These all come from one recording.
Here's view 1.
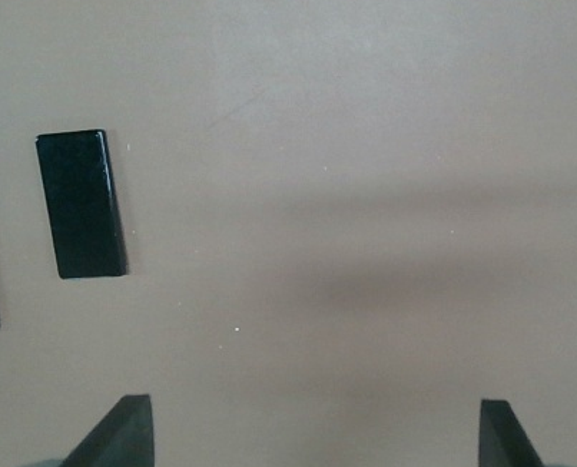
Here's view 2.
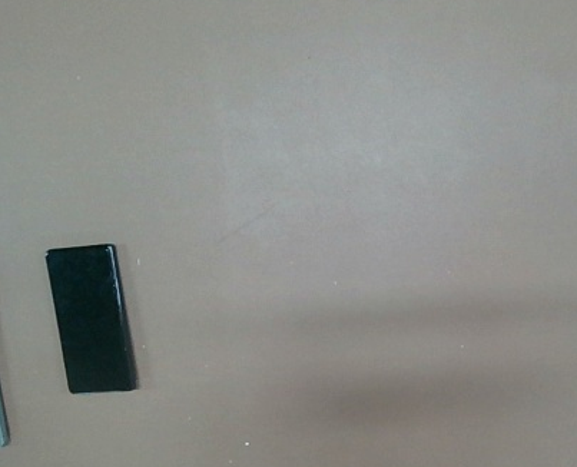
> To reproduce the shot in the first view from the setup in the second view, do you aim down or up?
down
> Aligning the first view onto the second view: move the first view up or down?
down
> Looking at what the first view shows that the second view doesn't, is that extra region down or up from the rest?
down
